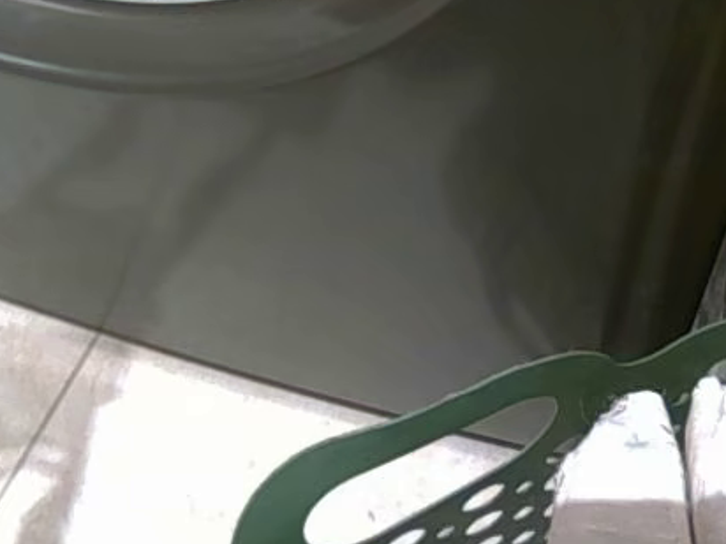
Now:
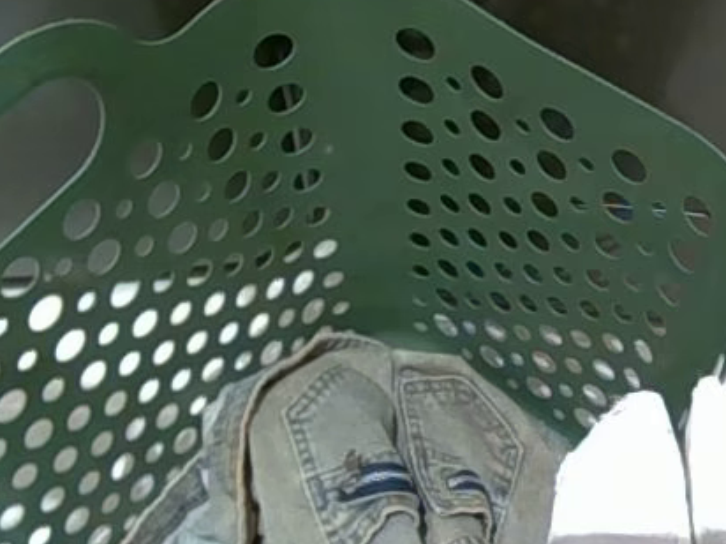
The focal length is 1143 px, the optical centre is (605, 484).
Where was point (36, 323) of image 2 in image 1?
out of view
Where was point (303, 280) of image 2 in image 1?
hidden
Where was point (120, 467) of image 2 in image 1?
out of view
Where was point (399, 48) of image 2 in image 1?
out of view
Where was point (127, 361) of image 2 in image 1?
out of view
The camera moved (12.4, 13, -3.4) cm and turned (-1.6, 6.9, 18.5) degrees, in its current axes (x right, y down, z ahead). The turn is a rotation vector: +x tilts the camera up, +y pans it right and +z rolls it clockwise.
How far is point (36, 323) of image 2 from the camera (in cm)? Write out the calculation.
Match in image 1: out of view, so can't triangulate
Estimated depth ≈ 49.7 cm
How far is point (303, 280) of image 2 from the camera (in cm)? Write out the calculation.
Match in image 1: hidden, so can't triangulate
Estimated depth ≈ 65.5 cm
